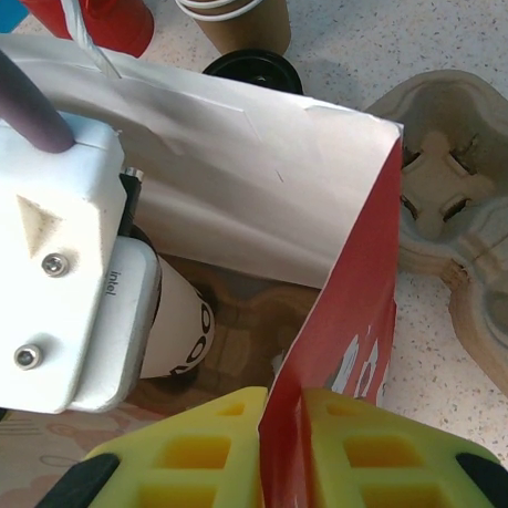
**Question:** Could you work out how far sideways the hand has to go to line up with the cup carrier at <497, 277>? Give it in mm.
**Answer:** right: 116

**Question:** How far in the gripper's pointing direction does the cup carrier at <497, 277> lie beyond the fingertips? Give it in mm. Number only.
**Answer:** 132

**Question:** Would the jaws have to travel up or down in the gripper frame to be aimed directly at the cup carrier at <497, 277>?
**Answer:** down

